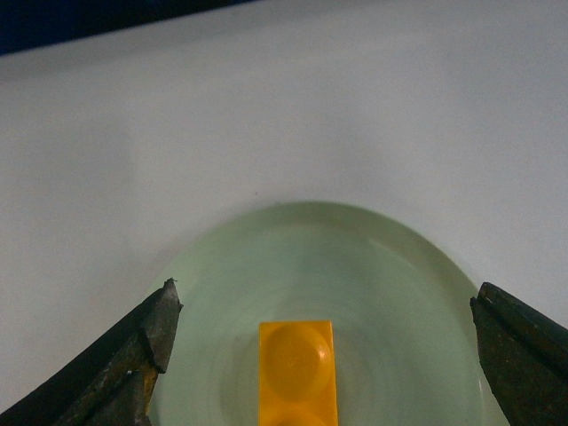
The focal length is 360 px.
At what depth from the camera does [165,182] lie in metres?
0.226

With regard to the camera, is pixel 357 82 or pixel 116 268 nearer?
pixel 116 268

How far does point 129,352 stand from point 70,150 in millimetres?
214

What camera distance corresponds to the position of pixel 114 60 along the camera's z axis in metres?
0.266

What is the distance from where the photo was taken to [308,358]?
13.5 cm

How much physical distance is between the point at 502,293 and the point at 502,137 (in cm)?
17.2

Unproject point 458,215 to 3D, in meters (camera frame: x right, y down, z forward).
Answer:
(0.096, -0.003, 0.207)

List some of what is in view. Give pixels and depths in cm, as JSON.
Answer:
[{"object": "yellow block", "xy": [298, 369], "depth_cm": 13.4}]

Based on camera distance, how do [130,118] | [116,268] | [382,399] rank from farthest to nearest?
[130,118], [116,268], [382,399]

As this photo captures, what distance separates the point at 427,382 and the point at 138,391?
0.452 ft

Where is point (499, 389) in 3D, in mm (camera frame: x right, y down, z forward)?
(48, 39, 82)

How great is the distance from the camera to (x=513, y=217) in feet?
0.674

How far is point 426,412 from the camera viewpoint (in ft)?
0.541

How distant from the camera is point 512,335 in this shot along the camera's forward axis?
0.276 feet

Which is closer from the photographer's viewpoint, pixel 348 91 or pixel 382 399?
pixel 382 399

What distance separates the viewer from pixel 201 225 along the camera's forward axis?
0.698ft

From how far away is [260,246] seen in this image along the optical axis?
0.656 ft
